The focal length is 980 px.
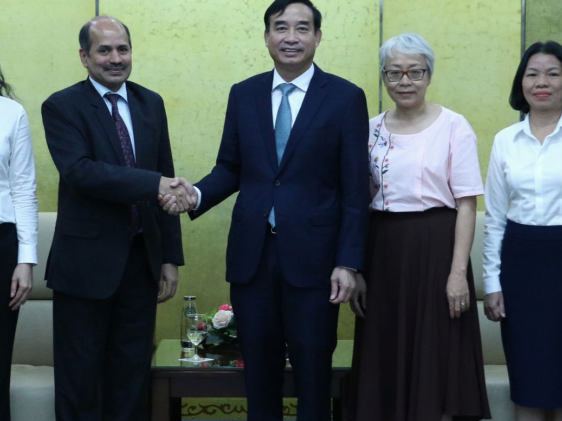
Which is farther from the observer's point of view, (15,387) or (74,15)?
(74,15)

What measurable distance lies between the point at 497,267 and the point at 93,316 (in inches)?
54.3

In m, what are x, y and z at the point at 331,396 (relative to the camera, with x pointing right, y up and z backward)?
(0.18, -0.66, -3.51)

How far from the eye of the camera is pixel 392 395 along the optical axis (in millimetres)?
3332

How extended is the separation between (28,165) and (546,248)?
5.77 feet

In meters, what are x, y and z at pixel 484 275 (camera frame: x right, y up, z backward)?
(0.70, -0.23, -3.44)

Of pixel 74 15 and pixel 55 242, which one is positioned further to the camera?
pixel 74 15

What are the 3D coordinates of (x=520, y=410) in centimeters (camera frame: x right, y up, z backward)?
(83, -70, -347)

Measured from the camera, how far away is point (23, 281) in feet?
10.5

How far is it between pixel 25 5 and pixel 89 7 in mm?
290

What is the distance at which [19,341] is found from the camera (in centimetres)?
410

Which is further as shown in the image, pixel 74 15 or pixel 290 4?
pixel 74 15

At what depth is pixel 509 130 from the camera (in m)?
3.39

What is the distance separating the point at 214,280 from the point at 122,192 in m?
1.55

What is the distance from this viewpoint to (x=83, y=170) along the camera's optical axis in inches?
123

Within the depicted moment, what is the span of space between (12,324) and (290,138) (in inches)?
44.1

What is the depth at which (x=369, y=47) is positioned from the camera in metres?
4.49

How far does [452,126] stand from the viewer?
128 inches

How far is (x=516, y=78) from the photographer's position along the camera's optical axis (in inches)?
134

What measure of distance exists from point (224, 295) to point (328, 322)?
1.44 meters

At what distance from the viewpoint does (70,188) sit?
3238 millimetres
